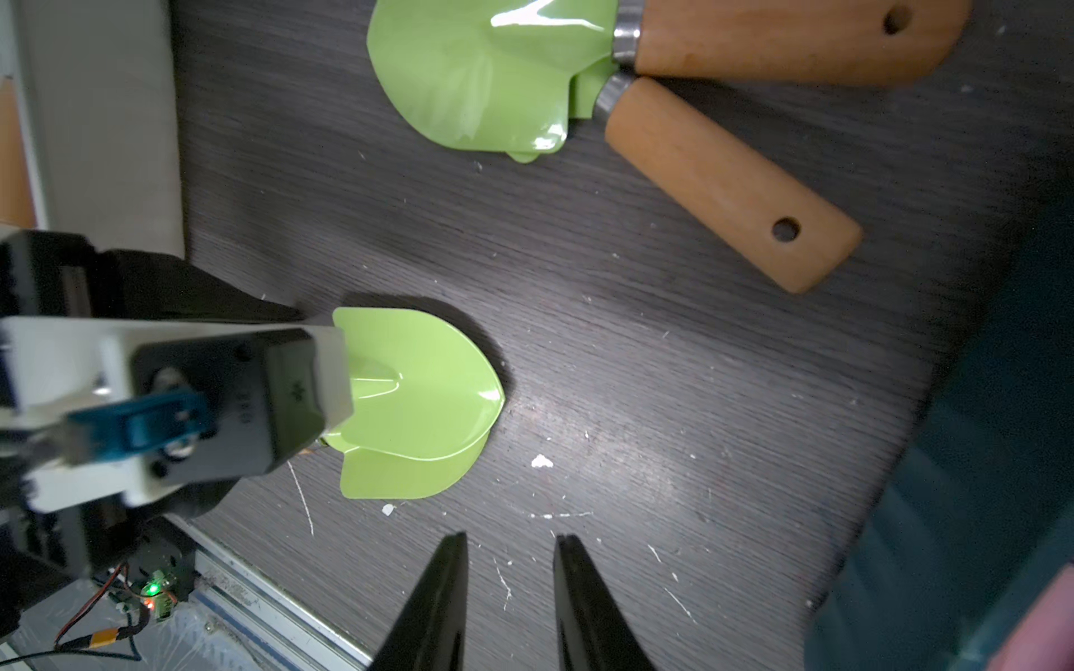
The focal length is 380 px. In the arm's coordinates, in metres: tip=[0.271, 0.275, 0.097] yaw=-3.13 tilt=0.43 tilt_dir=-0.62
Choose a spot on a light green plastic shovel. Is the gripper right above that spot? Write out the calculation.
Light green plastic shovel: pixel (427, 390)
Spot straight below the gripper: (585, 418)
Offset right in the picture ≈ -0.078 m
Offset up in the picture ≈ 0.005 m
Picture right, in the arm's axes = (cos(yaw), sin(yaw)) = (cos(-3.13), sin(-3.13)) = (-1.000, -0.012)
Picture up, in the arm's axes = (-sin(yaw), cos(yaw)) = (0.012, -1.000)
Move = offset right × picture right + offset up × picture up = -0.078 × (-1.000, -0.012) + 0.005 × (0.012, -1.000) = (0.078, -0.004) m
Goal = tip + move = (0.271, 0.275) + (0.078, -0.004) = (0.349, 0.271) m
Length of the move = √(0.078² + (-0.004)²) = 0.078 m
Lined up (within 0.02 m)? 0.078 ≥ 0.02, so no
